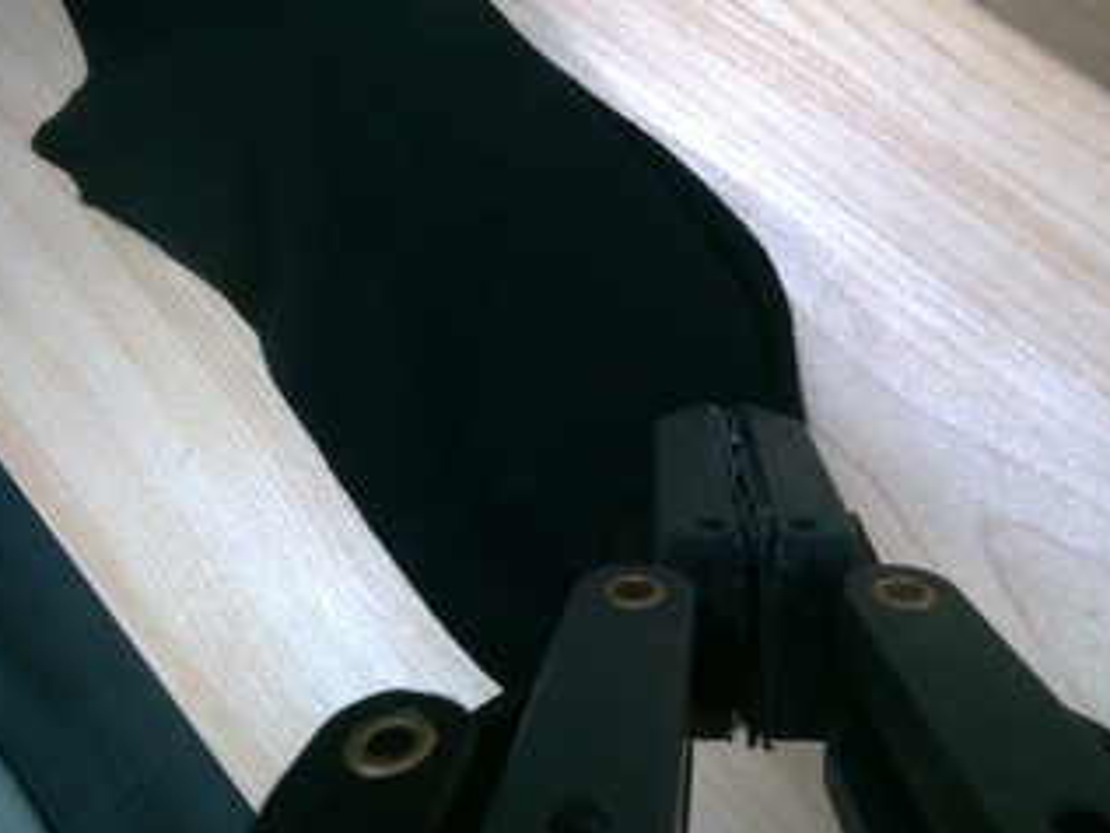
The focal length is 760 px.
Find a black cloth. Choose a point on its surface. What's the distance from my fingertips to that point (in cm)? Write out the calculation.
Where the fingertips would meet: pixel (720, 477), depth ≈ 11.2 cm
Black cloth: pixel (498, 285), depth ≈ 13.3 cm
Ahead = object depth - fingertip depth = 13.3 - 11.2 = 2.1 cm
Right of the fingertips ≈ -3.7 cm
Down from the fingertips ≈ -3.2 cm
Total distance = sqrt(ahead^2 + right^2 + down^2) = sqrt(2.1^2 + (-3.7)^2 + (-3.2)^2) = 5.3 cm
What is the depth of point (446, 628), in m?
0.127
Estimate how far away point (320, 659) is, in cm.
14.5
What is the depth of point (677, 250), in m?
0.125
